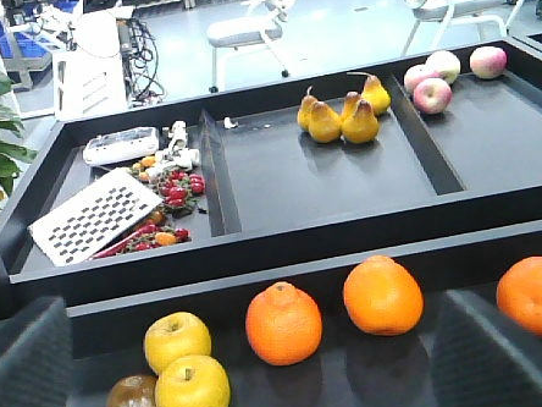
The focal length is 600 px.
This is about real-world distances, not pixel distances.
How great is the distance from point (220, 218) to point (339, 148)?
351 mm

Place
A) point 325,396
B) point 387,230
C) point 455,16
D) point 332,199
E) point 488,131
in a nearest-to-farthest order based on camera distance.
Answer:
1. point 325,396
2. point 387,230
3. point 332,199
4. point 488,131
5. point 455,16

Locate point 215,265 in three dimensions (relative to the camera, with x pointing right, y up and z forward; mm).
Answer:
(-82, -92, 897)

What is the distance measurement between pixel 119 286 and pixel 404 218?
43.1 centimetres

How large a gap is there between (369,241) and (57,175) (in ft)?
2.480

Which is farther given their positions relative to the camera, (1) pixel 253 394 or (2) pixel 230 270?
(2) pixel 230 270

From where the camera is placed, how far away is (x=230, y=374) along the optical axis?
29.38 inches

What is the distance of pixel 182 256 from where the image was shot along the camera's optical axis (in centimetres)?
88.3

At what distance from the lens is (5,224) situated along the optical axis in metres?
1.048

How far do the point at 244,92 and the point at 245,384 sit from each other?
881 mm

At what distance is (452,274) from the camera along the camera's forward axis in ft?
2.664

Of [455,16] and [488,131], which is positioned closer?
[488,131]

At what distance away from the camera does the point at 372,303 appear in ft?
2.352

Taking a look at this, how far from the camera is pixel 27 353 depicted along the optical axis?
89 mm

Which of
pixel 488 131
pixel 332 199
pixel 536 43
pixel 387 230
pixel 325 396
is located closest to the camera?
pixel 325 396

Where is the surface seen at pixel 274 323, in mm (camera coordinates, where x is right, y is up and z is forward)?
(3, -139, 709)

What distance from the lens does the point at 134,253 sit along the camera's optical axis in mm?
897

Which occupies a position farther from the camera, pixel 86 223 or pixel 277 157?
pixel 277 157

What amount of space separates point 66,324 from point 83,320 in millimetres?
726

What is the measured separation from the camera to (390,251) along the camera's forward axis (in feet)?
2.625

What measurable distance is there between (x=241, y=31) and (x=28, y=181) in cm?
231.3

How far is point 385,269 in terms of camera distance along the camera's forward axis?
0.738 m

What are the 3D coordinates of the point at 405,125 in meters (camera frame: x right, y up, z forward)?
(0.284, 0.165, 1.282)
